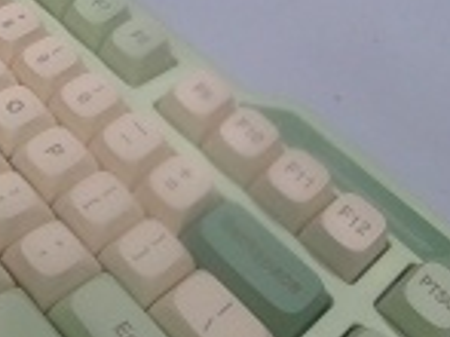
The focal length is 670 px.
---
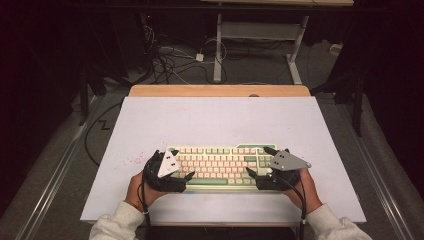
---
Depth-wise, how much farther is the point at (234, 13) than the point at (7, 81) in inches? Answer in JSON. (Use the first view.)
{"answer_in": 4.2}
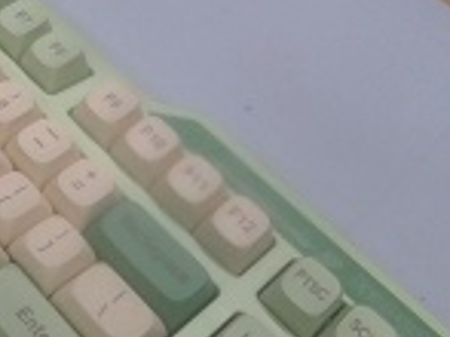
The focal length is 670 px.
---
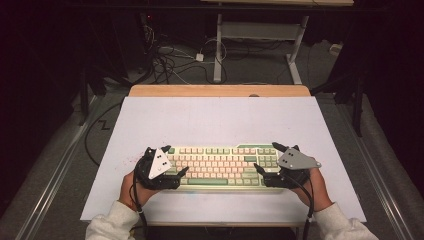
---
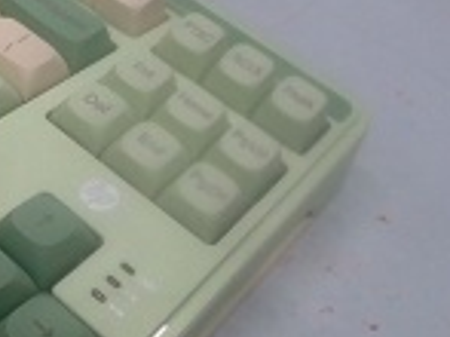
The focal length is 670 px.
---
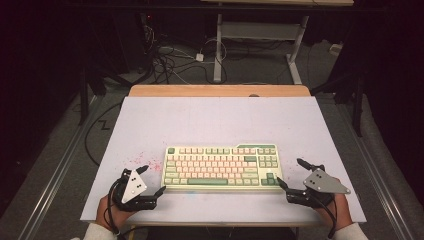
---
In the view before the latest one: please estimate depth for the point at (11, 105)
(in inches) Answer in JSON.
{"answer_in": 6.9}
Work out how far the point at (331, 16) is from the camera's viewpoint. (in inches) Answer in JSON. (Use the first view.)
{"answer_in": 12.3}
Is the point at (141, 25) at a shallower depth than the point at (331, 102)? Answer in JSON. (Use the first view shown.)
{"answer": true}
